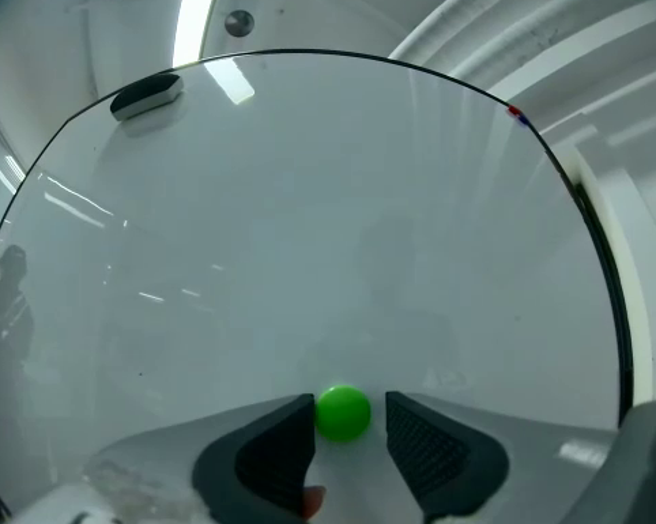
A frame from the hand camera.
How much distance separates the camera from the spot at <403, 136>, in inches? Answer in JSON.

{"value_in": 7}

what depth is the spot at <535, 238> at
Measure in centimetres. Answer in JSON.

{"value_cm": 15}

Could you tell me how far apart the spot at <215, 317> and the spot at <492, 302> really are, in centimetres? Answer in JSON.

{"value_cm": 18}

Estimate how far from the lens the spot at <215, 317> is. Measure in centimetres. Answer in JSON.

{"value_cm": 11}

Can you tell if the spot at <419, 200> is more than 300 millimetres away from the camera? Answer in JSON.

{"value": false}

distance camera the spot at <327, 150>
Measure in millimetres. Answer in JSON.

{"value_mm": 158}

